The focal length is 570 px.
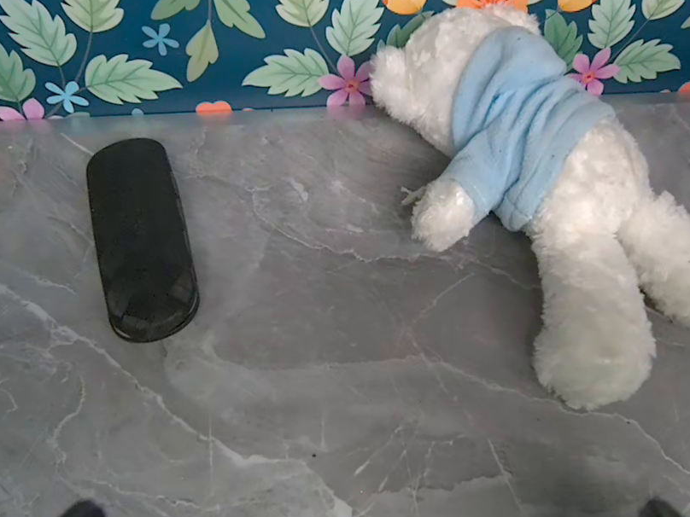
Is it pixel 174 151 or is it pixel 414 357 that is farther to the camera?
pixel 174 151

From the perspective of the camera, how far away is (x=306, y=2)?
458 millimetres

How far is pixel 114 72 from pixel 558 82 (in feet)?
1.198

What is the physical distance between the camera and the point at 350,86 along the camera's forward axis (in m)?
0.524

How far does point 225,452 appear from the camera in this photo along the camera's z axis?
364mm

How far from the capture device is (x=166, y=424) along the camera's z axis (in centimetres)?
37.3

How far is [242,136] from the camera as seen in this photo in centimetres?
49.8

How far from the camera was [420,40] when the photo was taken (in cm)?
42.8

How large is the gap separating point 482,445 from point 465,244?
0.484ft

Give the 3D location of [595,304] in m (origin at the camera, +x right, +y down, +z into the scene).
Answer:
(0.161, 0.027, 0.361)

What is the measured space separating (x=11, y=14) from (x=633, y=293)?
492 mm

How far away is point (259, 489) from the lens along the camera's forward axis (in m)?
0.354

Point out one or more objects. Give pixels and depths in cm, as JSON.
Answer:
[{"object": "black case", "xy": [143, 239], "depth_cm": 40.3}]

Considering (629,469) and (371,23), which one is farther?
(371,23)

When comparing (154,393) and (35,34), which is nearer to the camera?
(154,393)

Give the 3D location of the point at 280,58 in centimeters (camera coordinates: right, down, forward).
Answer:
(-5.6, -16.7, 49.8)

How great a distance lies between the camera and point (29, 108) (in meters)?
0.513

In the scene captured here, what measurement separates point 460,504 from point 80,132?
40.8 cm
